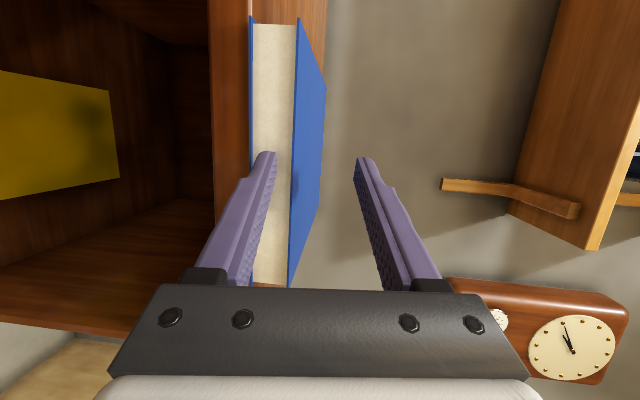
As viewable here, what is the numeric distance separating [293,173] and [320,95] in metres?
0.162

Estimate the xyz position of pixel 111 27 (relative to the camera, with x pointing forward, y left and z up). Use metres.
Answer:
(0.460, 0.378, 0.312)

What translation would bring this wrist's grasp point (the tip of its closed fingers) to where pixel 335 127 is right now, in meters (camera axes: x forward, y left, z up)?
(0.459, -0.041, 0.156)

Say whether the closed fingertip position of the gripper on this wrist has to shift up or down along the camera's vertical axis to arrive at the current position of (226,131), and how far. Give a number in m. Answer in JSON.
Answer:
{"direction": "up", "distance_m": 0.024}

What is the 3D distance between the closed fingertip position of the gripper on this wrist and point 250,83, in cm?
6.5

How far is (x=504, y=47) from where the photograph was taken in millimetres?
552

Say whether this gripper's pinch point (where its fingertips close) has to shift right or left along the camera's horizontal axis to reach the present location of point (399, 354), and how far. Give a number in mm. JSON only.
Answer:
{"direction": "right", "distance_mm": 19}

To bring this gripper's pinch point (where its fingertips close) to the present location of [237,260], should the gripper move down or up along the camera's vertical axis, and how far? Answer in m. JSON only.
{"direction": "down", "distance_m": 0.042}

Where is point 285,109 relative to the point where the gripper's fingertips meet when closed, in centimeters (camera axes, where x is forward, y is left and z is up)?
(-0.5, 1.9, 3.5)

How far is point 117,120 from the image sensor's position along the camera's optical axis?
0.489 meters

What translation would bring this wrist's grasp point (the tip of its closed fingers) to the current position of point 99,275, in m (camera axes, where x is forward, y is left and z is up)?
(0.168, 0.288, -0.122)

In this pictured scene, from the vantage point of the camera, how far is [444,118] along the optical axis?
0.598m

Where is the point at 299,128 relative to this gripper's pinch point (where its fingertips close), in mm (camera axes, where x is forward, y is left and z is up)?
(10, 12, 27)

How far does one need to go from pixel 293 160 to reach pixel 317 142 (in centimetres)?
14.8

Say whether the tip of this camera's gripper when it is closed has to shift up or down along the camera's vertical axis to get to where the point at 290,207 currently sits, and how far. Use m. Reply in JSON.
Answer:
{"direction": "down", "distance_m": 0.027}

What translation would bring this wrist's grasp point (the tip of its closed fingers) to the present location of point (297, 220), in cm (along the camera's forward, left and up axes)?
(3.9, 1.6, -3.9)

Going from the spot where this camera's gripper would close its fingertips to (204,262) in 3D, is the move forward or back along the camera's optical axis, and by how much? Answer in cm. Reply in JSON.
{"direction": "back", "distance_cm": 8.7}

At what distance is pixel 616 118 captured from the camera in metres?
0.394

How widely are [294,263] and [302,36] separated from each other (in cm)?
16.3

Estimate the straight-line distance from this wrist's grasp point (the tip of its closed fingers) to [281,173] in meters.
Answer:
0.025
